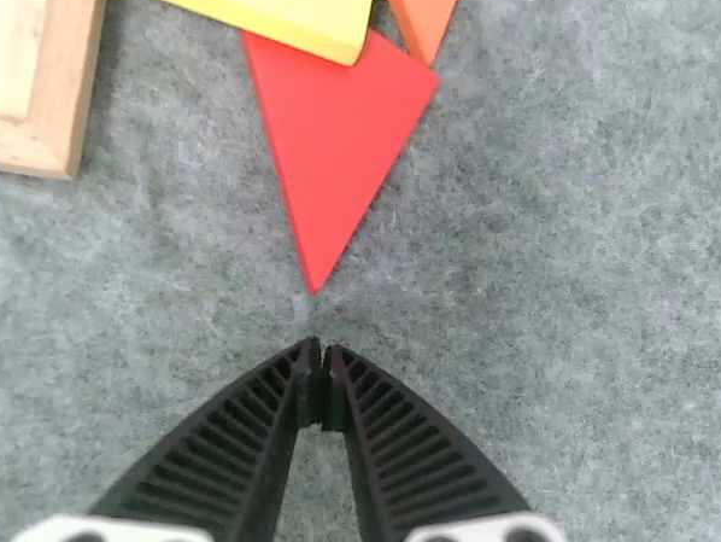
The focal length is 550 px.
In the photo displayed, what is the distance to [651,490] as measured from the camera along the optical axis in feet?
0.50

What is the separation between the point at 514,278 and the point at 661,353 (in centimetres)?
4.9

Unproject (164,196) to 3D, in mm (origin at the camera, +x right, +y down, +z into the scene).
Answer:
(-46, -17, 126)

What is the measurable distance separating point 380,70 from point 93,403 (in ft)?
0.34

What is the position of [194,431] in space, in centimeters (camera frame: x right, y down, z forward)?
(-2.9, 2.8, 9.4)

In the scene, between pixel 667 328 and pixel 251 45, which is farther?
pixel 667 328

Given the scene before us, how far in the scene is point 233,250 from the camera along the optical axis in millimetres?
129

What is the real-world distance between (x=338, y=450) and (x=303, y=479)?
1.0 cm

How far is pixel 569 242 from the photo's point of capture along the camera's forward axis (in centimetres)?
15.5

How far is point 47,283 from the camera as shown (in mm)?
118

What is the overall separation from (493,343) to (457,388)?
0.01 meters

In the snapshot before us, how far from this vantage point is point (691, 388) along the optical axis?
0.521 feet

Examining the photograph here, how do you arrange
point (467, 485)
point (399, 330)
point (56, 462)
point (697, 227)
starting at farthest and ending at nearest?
point (697, 227) → point (399, 330) → point (56, 462) → point (467, 485)

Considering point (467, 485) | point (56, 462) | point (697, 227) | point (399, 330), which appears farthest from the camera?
point (697, 227)

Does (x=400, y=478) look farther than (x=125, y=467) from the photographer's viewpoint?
No

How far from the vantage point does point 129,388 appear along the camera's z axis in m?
0.12

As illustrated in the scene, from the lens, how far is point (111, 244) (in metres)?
0.12

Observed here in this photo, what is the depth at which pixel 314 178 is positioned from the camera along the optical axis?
0.13 meters

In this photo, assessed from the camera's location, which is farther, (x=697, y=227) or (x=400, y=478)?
(x=697, y=227)

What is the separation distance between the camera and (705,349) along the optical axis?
0.16 meters

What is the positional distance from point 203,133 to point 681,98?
142mm

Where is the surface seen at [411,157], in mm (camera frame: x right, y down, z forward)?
(14, -30, 145)

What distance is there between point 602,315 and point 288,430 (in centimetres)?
9.6
